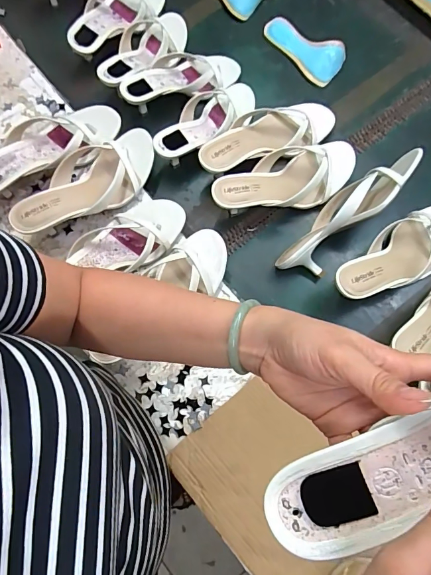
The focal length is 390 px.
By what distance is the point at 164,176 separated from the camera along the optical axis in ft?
2.298

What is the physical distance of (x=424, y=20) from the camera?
824mm

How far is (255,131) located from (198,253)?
254mm

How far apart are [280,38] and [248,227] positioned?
40.6 centimetres

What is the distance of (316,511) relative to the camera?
21.3cm

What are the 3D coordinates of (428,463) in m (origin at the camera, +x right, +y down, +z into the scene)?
(0.121, 0.101, 0.216)

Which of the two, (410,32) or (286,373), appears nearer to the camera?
(286,373)

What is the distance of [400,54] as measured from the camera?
80.2 cm

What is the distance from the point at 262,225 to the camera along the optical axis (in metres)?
0.669

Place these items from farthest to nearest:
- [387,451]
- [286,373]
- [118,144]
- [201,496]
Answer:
1. [118,144]
2. [201,496]
3. [286,373]
4. [387,451]

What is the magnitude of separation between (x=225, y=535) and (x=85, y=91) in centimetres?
77.2

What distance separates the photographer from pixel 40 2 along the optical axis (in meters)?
0.808

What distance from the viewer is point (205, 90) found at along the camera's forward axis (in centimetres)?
71.9

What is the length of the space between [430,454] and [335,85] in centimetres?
73.4

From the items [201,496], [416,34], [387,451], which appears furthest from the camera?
[416,34]

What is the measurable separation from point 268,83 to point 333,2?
0.228m

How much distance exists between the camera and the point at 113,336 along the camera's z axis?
347 mm

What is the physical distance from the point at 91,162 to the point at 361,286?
469mm

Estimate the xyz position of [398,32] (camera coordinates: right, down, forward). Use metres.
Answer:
(0.354, -0.489, 0.819)

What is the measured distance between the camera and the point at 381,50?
801mm

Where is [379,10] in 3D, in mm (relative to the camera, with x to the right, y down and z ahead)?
(321, -536, 832)

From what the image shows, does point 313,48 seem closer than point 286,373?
No

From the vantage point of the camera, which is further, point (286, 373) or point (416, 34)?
point (416, 34)
